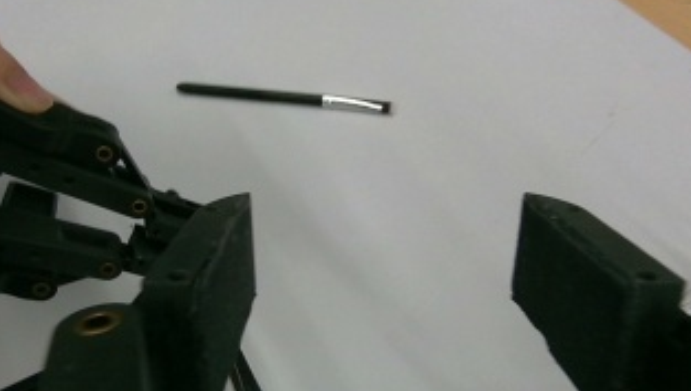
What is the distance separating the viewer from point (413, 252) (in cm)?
27.2

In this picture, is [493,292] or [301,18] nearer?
[493,292]

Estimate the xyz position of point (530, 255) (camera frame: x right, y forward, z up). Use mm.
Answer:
(39, 101, -13)

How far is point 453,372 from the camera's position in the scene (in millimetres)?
239

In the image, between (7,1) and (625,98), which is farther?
(7,1)

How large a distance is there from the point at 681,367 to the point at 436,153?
243mm

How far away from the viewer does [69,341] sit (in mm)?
65

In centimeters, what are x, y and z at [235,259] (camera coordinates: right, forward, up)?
(-2.1, 9.1, -1.2)

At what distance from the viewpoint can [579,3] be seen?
1.253 feet

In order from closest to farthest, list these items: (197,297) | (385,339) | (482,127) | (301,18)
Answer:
(197,297)
(385,339)
(482,127)
(301,18)

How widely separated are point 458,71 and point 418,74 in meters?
0.03

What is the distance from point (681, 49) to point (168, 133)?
0.37 meters

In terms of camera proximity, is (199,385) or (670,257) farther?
(670,257)

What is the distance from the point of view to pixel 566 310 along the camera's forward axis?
8.6 cm

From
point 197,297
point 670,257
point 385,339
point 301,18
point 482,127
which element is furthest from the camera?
point 301,18

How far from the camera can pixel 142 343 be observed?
65 mm

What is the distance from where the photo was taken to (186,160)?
0.30 m

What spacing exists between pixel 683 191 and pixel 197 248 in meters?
0.32

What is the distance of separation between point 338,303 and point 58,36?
0.29 metres

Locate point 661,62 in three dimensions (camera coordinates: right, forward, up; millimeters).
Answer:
(231, 350, 97)

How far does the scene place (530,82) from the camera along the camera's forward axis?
339 millimetres

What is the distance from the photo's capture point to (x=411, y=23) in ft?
1.21

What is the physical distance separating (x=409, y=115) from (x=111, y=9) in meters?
0.25
